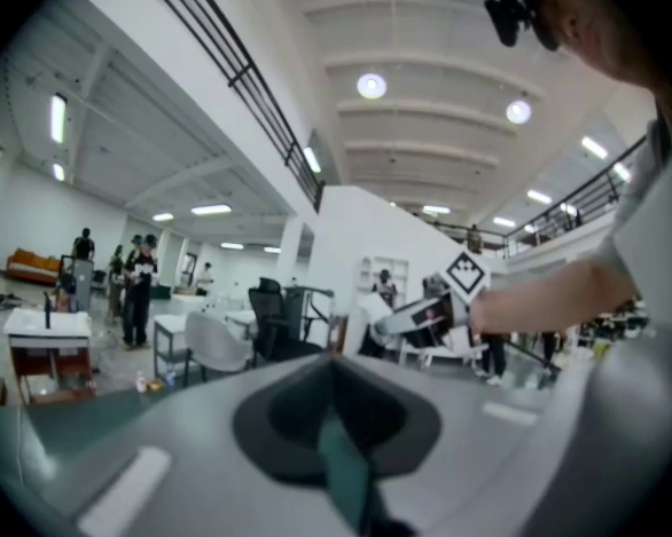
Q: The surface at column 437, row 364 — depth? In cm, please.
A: 259.3 centimetres
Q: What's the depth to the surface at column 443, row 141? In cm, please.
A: 447.4 centimetres
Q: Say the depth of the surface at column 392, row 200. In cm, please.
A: 763.7 centimetres
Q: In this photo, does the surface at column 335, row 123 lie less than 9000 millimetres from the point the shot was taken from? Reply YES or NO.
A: YES
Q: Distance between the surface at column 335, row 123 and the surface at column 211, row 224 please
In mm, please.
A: 4717 millimetres
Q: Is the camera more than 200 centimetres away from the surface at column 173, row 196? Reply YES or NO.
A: YES
